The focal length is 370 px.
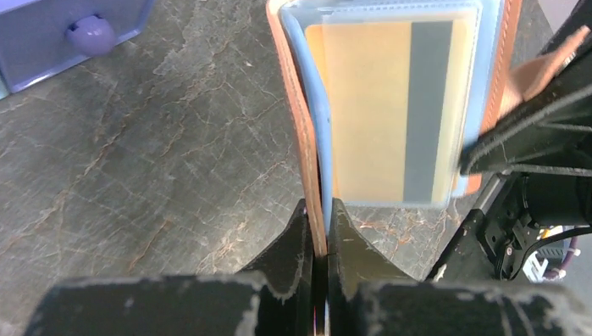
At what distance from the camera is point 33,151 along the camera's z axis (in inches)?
7.41

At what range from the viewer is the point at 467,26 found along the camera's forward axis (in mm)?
110

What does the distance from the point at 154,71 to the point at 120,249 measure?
101mm

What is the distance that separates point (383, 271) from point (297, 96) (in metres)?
0.049

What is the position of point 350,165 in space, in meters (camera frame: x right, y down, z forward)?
(0.023, -0.001, 0.155)

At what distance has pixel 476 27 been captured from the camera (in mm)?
110

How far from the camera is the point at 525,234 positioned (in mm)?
371

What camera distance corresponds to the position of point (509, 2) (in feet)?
0.353

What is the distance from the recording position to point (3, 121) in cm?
18.5

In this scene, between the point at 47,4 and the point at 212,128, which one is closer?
the point at 47,4

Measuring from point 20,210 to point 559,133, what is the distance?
0.250 m

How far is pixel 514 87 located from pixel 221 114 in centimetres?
16.7

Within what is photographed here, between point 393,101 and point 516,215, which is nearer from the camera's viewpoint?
point 393,101

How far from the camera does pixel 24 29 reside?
0.144 m

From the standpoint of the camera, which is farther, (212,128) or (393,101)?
(212,128)

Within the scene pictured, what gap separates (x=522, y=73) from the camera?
0.472ft

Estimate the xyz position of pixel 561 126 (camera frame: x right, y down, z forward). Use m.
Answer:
(0.111, -0.017, 0.144)

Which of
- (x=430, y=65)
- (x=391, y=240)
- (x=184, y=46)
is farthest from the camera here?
(x=391, y=240)

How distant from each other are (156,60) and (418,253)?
0.805 feet

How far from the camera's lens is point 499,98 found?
134 millimetres

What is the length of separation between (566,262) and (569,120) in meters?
0.363

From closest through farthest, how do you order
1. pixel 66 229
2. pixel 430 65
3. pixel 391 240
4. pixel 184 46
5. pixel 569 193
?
pixel 430 65
pixel 66 229
pixel 184 46
pixel 391 240
pixel 569 193

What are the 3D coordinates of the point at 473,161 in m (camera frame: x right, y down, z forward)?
(0.074, -0.003, 0.146)
